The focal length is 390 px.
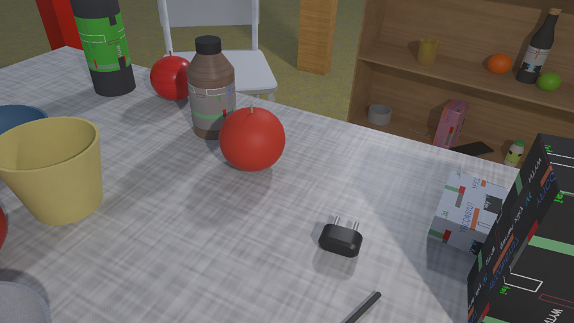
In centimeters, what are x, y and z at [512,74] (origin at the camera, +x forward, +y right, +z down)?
(132.8, 77.0, -29.8)

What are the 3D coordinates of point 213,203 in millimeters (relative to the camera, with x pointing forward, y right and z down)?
(407, -77, 44)

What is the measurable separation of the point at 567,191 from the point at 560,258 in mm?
47

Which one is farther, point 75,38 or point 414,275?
point 75,38

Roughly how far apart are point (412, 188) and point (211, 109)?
0.255 m

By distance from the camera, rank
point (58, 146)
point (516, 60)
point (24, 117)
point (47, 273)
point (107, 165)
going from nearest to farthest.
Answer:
point (47, 273)
point (58, 146)
point (107, 165)
point (24, 117)
point (516, 60)

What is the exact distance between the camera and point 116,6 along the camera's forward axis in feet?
1.763

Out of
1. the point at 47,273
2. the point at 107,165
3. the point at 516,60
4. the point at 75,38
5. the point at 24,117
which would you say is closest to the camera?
the point at 47,273

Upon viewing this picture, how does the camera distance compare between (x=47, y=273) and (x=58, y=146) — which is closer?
(x=47, y=273)

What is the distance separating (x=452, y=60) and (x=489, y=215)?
1.194m

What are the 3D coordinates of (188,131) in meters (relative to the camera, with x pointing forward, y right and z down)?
(0.517, -0.131, -0.040)

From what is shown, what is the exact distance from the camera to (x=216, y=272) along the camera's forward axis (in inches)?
13.27

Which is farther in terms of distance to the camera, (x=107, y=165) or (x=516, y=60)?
(x=516, y=60)

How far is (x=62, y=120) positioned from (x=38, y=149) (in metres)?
0.038

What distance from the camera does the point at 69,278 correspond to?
327mm

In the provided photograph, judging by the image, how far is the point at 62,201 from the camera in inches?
13.95

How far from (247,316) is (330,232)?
104 millimetres

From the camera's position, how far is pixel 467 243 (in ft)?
1.182

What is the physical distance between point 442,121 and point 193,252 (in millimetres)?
1270

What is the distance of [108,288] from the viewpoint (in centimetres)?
32.1

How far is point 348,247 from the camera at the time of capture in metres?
0.345

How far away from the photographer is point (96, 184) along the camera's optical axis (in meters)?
0.379

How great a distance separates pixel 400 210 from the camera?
16.10 inches
